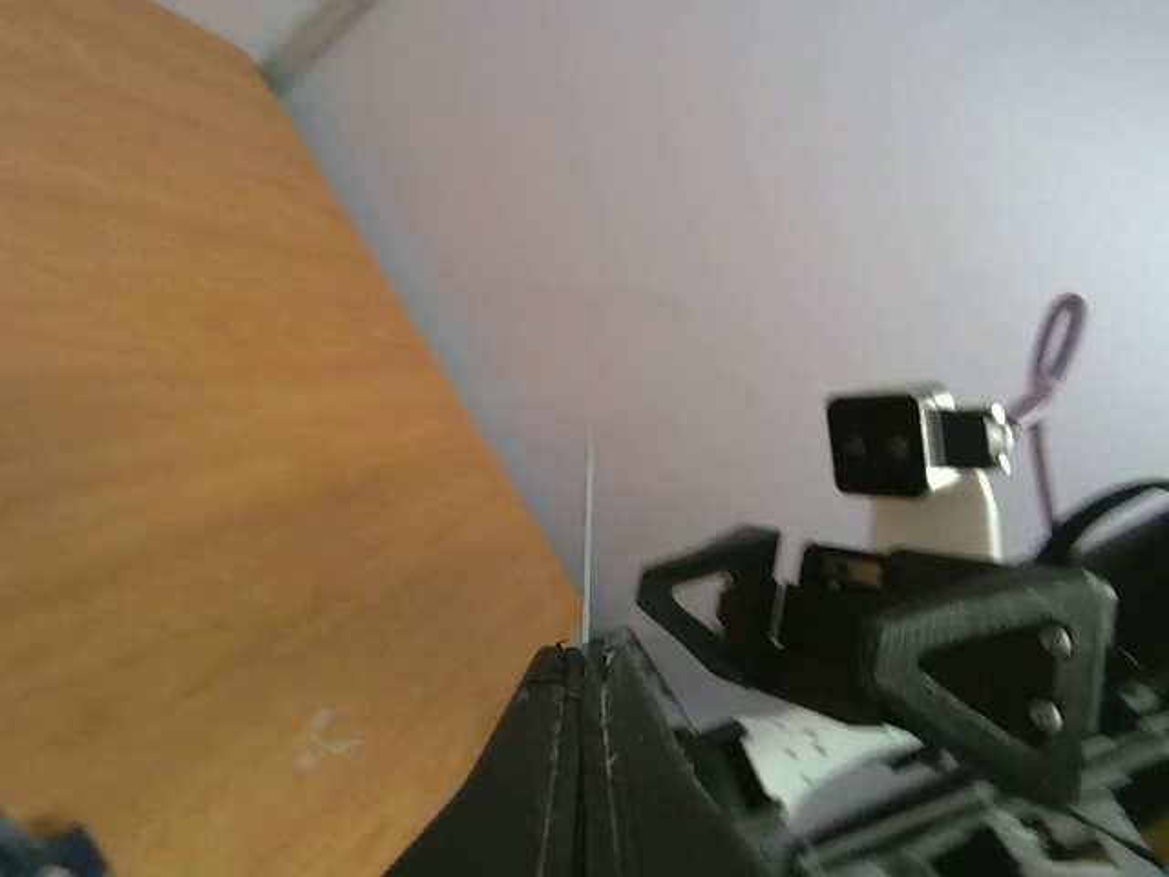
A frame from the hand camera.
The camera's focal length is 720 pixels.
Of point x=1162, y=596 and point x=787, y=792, point x=787, y=792 is lower.
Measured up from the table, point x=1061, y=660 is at 317 mm.
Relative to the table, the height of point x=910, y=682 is 282 mm.
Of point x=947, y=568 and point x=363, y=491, point x=947, y=568 is higher.
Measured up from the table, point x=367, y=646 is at 0 mm.
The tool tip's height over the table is 256 mm.
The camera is 302 mm above the table.
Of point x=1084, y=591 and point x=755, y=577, point x=1084, y=591 is higher.
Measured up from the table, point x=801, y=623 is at 245 mm.
